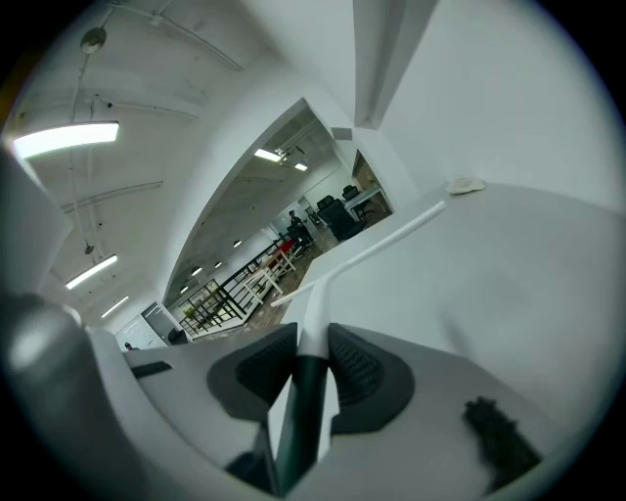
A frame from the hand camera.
The surface at (207,171) has a depth from the camera of 170.1 centimeters.
The surface at (354,121) has a depth from the camera of 105.1 centimeters.
The surface at (439,196) and the surface at (358,159) are 275.4 centimeters apart.
The surface at (358,159) lies at roughly 276.3 centimeters from the camera.
